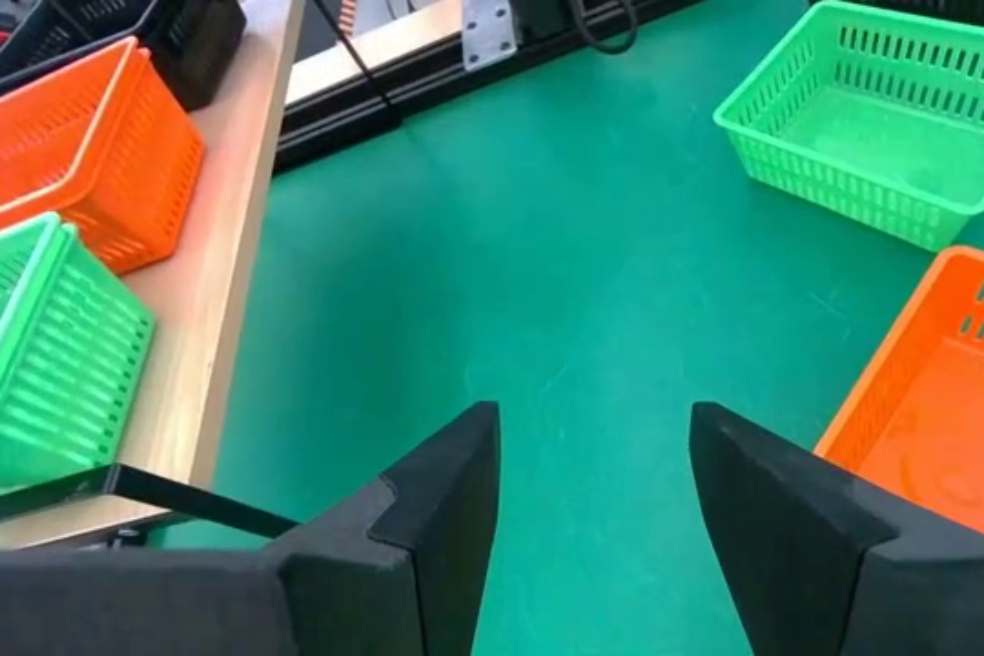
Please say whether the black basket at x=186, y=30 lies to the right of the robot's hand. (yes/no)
No.
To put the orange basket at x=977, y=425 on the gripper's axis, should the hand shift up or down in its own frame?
Down.
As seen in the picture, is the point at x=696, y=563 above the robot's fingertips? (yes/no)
No.
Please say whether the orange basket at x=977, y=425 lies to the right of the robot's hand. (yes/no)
Yes.
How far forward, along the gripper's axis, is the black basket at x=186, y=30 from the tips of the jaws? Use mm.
Roughly 321 millimetres.
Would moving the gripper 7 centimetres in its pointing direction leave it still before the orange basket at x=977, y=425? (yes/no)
Yes.
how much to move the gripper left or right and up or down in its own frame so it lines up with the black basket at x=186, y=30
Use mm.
239 millimetres left; 111 millimetres up.
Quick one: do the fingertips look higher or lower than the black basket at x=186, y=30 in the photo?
Lower.
